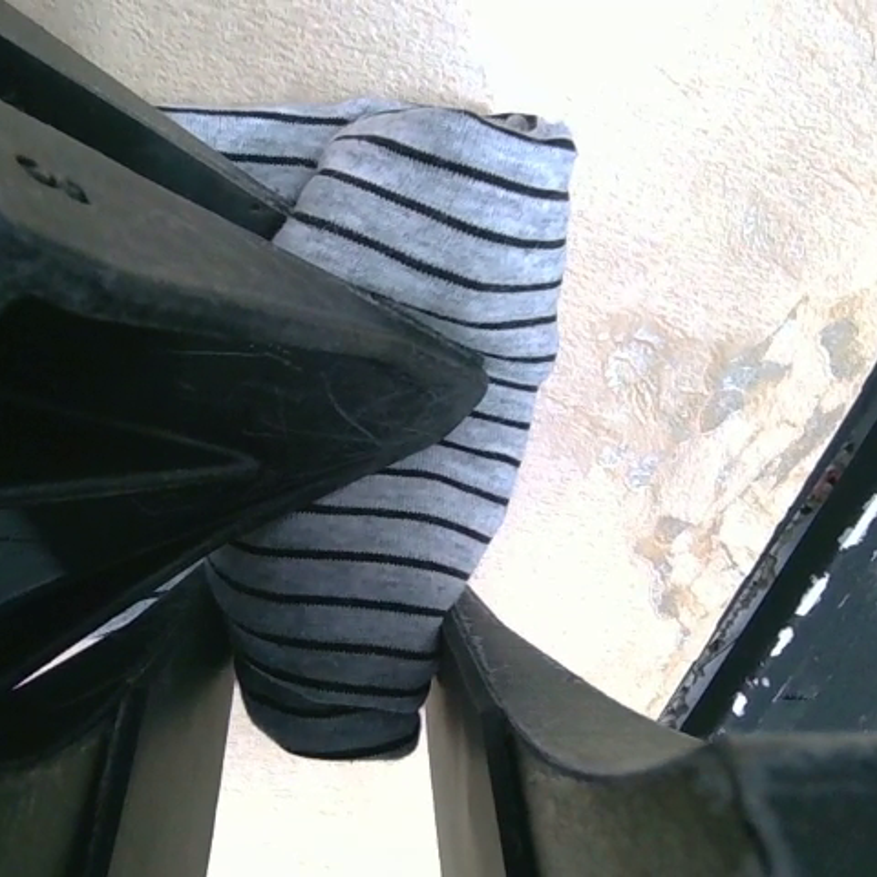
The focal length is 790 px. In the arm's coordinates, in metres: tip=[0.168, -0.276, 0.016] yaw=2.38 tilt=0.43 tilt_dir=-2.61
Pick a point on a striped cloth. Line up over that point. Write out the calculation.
Striped cloth: pixel (424, 187)
Spot straight below the gripper: (329, 572)
Offset right in the image ≈ 0.011 m
Offset up in the image ≈ 0.071 m
Image right, in the arm's axes = (cos(yaw), sin(yaw)) = (cos(2.38), sin(2.38)) = (-0.724, 0.690)
Image up, in the arm's axes = (-sin(yaw), cos(yaw)) = (-0.690, -0.724)
Move = offset right * image right + offset up * image up = 0.011 * (-0.724, 0.690) + 0.071 * (-0.690, -0.724) = (-0.057, -0.044) m
Goal = tip + move = (0.168, -0.276) + (-0.057, -0.044) = (0.111, -0.320) m
Length of the move = sqrt((-0.057)^2 + (-0.044)^2) = 0.072 m
Already lined up (within 0.02 m)? 0.072 >= 0.02, so no
